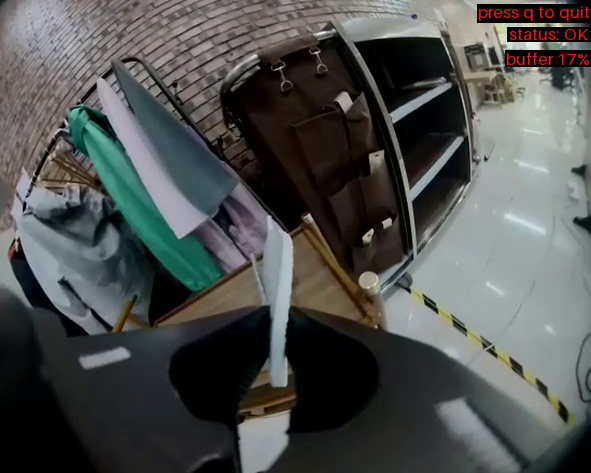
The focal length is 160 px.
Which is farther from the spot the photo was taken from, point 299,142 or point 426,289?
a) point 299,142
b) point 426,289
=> b) point 426,289
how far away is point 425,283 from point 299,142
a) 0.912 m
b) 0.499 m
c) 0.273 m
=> a) 0.912 m
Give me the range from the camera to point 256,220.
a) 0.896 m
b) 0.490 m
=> b) 0.490 m
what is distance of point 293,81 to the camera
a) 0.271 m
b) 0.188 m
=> a) 0.271 m
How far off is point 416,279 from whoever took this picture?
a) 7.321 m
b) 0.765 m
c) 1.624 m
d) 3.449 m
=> b) 0.765 m
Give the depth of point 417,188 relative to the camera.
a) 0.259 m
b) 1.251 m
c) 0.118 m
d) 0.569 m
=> d) 0.569 m
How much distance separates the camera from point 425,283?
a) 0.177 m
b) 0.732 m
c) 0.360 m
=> b) 0.732 m
